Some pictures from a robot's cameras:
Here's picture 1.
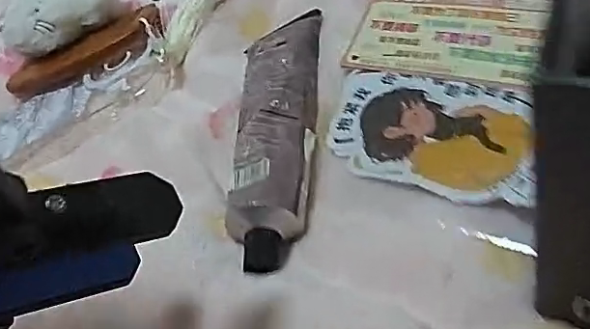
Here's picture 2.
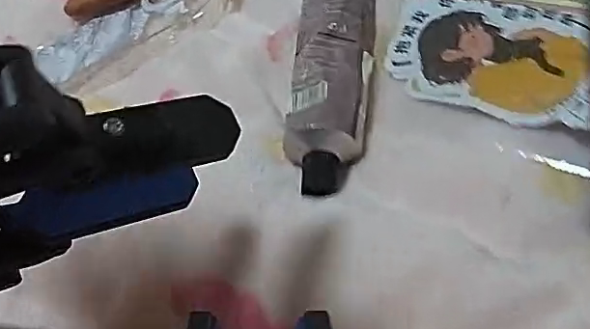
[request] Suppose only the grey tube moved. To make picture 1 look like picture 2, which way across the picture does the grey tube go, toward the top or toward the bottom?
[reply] Toward the top
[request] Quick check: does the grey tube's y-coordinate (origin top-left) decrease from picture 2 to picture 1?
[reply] No
